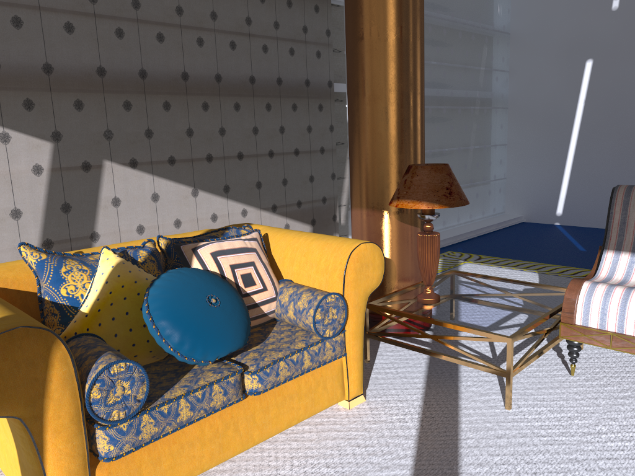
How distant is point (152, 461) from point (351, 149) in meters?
2.26

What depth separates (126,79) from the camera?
3.92 meters

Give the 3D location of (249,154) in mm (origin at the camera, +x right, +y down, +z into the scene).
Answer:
(-693, -776, 4779)

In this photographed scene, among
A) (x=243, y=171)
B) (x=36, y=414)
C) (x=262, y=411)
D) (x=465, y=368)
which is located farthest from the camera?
(x=243, y=171)

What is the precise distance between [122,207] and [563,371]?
3115mm

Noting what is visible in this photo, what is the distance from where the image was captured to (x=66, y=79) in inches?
143

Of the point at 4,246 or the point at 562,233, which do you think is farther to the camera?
the point at 562,233

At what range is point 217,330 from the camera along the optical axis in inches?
84.7

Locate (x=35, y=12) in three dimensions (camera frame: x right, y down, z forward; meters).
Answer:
(-1.85, -1.45, 3.45)

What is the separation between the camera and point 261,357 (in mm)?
2351

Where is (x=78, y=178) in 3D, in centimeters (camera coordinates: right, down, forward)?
(-171, -44, 375)

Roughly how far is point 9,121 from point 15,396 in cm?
242

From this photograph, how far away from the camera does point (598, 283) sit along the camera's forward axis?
2892 mm

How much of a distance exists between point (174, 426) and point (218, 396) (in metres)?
0.20

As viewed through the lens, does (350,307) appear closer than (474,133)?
Yes

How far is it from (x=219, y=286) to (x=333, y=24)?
156 inches

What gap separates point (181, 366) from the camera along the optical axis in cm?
225

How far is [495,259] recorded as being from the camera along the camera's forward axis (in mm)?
5686

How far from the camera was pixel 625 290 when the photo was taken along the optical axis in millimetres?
2771

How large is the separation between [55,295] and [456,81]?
18.7 ft

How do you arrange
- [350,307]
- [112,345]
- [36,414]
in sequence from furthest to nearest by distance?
[350,307]
[112,345]
[36,414]

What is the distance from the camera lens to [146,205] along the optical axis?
4135mm

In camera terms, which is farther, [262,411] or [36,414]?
[262,411]
